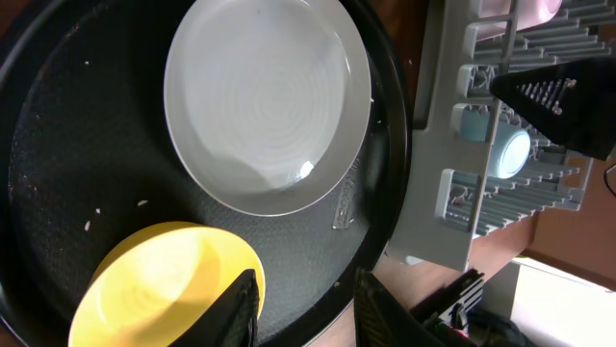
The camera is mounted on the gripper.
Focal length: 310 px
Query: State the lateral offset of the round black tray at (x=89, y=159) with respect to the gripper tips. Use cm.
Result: Left by 13.6 centimetres
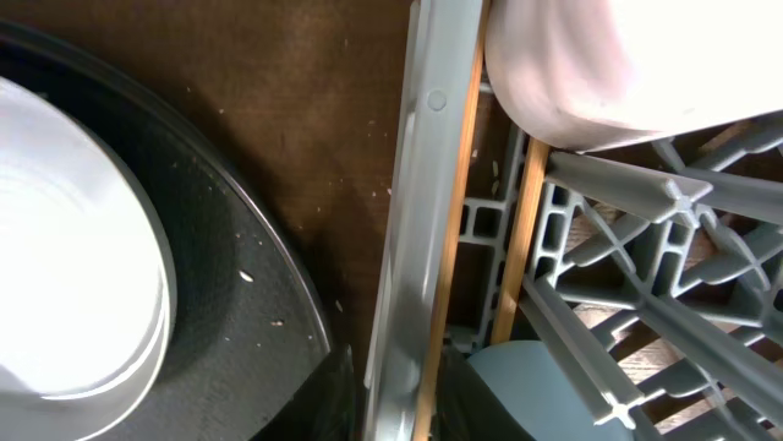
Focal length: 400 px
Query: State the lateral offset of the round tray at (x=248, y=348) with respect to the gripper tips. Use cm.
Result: Left by 7.2 centimetres
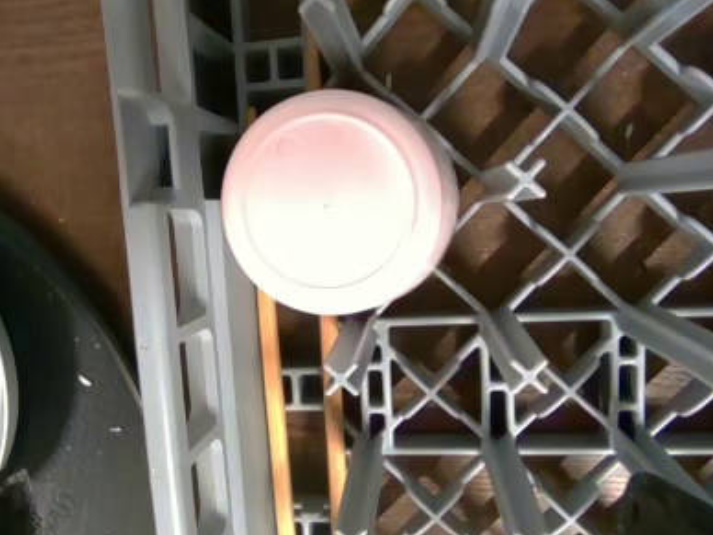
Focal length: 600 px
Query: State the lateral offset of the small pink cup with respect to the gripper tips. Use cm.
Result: Right by 0.6 centimetres
